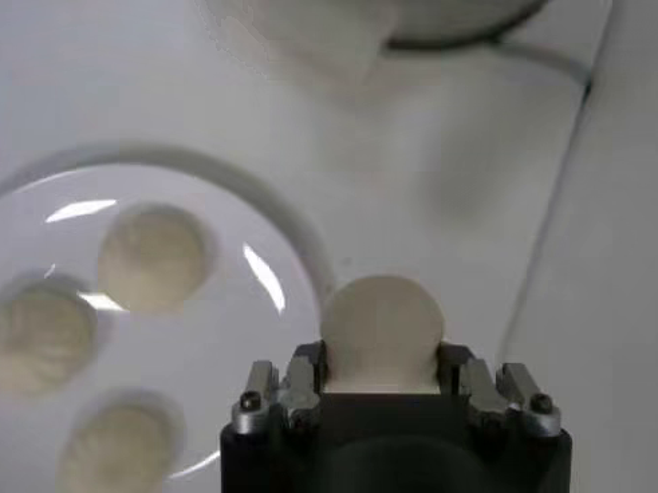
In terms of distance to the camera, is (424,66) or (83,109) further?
(424,66)

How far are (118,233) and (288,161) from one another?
172mm

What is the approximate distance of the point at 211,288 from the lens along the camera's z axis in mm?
433

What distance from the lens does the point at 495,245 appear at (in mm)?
504

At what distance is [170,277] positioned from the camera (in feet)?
1.395

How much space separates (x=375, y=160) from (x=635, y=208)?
355 millimetres

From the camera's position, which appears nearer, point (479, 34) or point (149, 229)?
point (149, 229)

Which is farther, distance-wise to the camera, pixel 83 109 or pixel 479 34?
pixel 479 34

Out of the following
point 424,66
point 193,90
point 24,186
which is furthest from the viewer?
point 424,66

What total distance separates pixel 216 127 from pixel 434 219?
0.248 metres

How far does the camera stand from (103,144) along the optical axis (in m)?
0.411

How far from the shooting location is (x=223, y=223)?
1.390 ft

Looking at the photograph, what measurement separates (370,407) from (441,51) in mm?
438

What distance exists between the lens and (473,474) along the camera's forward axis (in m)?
0.124

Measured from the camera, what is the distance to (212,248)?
16.82 inches

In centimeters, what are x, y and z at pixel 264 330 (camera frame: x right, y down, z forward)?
(-6.3, 8.4, 44.4)

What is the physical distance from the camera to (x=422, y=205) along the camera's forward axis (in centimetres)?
48.3

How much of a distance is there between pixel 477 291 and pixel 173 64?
397mm

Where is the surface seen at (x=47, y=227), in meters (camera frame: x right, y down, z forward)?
(-0.243, -0.017, 0.396)

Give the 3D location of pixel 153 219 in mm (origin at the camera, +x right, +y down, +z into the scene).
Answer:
(-160, -25, 414)

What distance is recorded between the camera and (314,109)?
451mm

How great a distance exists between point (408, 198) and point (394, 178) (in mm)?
27

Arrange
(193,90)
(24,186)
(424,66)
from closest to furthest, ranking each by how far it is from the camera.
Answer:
(24,186)
(193,90)
(424,66)
